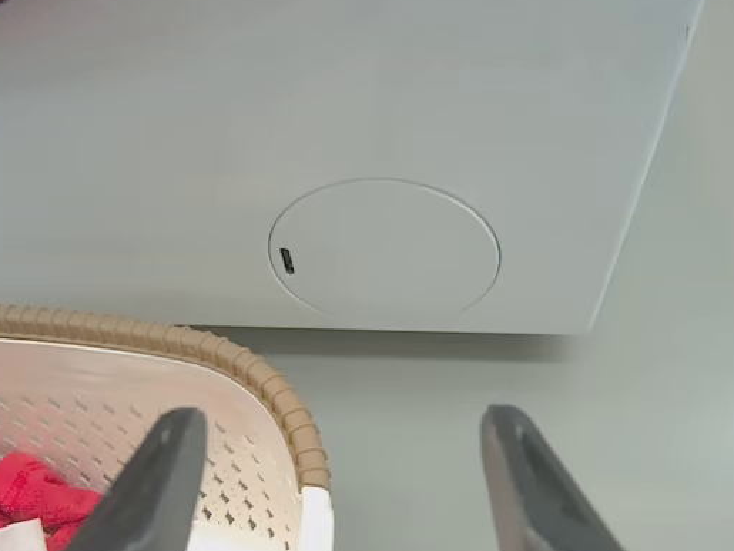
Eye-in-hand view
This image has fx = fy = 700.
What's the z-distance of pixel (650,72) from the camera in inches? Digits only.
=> 10.2
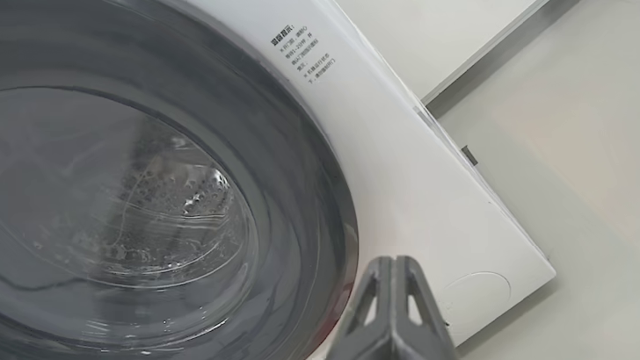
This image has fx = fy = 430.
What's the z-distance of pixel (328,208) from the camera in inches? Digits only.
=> 16.4
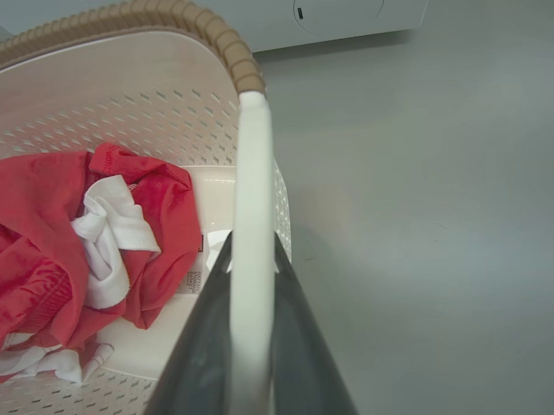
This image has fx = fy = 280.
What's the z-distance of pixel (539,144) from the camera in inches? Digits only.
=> 13.2
